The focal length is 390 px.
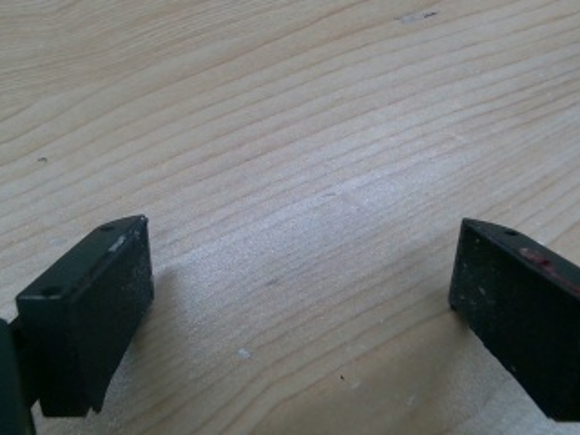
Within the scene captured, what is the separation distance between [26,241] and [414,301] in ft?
0.357

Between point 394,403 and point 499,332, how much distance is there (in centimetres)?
3.1

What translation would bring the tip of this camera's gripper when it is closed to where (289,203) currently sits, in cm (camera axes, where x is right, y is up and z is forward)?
(-0.3, 1.2, 0.4)

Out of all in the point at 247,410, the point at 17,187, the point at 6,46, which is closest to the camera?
the point at 247,410

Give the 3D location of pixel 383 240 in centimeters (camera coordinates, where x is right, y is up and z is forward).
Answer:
(2.6, -0.6, 11.4)

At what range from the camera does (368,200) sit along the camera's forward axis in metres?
0.120

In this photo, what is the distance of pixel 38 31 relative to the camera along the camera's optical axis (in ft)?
0.479

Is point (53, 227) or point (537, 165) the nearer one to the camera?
point (53, 227)

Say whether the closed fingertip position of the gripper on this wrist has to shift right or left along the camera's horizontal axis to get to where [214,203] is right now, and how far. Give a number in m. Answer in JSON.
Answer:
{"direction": "left", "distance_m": 0.025}

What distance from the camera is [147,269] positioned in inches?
3.44

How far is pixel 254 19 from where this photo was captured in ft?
0.511

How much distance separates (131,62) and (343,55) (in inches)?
3.10

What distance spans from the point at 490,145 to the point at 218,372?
0.110 meters

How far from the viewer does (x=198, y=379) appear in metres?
0.094

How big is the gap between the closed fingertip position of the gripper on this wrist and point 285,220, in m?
0.008

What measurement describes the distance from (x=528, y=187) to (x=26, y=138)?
160 mm

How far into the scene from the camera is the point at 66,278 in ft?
0.203

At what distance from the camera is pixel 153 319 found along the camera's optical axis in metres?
0.099

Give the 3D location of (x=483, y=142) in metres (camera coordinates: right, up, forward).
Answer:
(0.063, 0.025, 0.133)

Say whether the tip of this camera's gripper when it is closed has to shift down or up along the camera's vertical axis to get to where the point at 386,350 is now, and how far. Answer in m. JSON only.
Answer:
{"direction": "down", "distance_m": 0.026}

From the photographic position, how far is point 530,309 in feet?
0.236

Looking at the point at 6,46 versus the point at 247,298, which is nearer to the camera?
the point at 247,298

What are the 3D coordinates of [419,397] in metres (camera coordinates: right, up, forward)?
(0.031, -0.043, 0.096)

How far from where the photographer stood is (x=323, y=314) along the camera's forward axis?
0.103m

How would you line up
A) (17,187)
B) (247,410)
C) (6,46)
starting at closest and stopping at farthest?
(247,410) < (17,187) < (6,46)

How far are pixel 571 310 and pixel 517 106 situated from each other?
10.1cm

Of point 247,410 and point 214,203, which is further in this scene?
point 214,203
